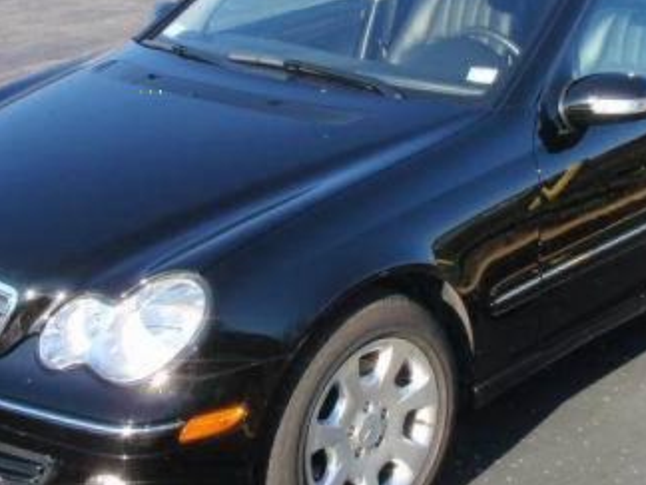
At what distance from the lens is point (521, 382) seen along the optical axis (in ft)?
13.9

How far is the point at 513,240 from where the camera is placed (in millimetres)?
3991

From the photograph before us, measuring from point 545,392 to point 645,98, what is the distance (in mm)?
1100

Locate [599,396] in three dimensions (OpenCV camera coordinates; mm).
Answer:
(892, 496, 4605)

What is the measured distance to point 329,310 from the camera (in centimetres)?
346

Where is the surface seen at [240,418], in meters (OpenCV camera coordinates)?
(-0.19, 0.41, 3.36)

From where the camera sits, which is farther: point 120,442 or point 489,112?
point 489,112

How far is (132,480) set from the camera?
331 cm

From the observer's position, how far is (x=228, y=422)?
334 cm

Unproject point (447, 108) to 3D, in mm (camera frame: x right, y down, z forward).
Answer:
(364, -390, 4146)

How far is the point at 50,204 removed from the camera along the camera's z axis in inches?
148

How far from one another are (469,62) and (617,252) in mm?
744

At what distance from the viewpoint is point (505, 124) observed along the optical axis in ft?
13.4

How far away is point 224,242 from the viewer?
11.4ft

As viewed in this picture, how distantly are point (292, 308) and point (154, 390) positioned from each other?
1.23 feet

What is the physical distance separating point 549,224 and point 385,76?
714 mm

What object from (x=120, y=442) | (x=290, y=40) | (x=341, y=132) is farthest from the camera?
(x=290, y=40)

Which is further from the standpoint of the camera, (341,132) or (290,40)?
(290,40)

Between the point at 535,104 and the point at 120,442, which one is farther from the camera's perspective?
the point at 535,104

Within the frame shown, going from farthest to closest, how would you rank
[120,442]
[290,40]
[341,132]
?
[290,40], [341,132], [120,442]

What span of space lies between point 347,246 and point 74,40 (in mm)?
6928

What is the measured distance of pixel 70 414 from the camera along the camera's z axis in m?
3.31

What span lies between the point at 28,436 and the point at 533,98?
5.76ft
